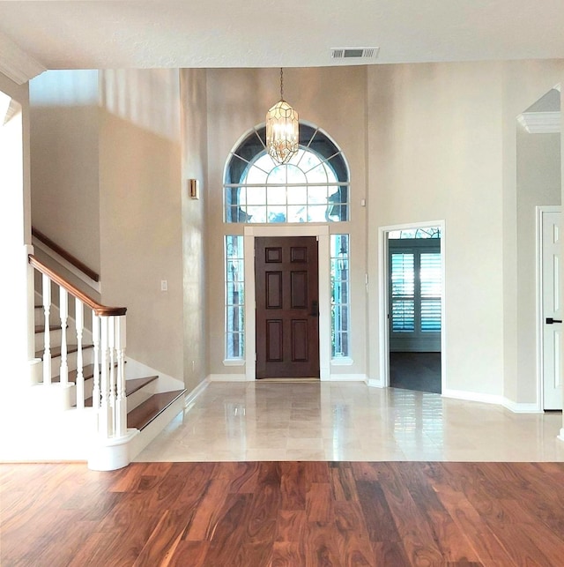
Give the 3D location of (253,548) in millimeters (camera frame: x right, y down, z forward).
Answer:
(-137, 1265, 2465)

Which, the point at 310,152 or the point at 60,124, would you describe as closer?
the point at 60,124

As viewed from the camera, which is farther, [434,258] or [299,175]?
[434,258]

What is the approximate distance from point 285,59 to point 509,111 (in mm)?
2884

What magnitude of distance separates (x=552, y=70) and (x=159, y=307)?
4.26 m

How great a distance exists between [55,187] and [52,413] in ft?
7.71

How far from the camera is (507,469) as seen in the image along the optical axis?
353 centimetres

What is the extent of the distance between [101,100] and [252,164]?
271cm

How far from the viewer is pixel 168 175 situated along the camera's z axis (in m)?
5.46

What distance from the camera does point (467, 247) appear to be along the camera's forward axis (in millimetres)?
5859

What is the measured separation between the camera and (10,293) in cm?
357

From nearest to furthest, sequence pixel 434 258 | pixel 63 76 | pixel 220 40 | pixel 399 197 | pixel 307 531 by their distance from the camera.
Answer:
pixel 307 531 < pixel 220 40 < pixel 63 76 < pixel 399 197 < pixel 434 258

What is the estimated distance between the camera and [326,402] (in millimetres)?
5770

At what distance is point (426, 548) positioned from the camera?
2461 mm

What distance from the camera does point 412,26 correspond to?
3.07 meters

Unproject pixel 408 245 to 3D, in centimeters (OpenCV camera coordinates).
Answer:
(246, -74, 1005)

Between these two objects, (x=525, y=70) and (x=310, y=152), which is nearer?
(x=525, y=70)

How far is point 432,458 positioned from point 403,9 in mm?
2963

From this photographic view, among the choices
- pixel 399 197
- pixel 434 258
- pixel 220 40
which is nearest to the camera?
pixel 220 40

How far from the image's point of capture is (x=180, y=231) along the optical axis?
5527 millimetres

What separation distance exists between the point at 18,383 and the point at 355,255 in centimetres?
474

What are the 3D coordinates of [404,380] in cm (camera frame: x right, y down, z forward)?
(170, 134, 717)

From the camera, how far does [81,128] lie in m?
4.96
